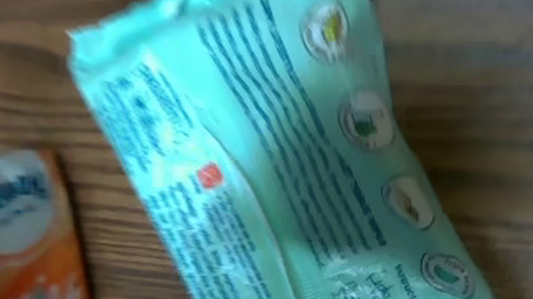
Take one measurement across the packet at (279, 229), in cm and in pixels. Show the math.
Real size ≈ 6.1 cm
Edge pixels: (181, 273), (419, 167)
Size in the image = √((419 - 181)² + (273 - 167)²) = 261 px
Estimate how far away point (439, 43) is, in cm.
13.0
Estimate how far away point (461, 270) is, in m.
0.118
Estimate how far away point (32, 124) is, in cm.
16.4
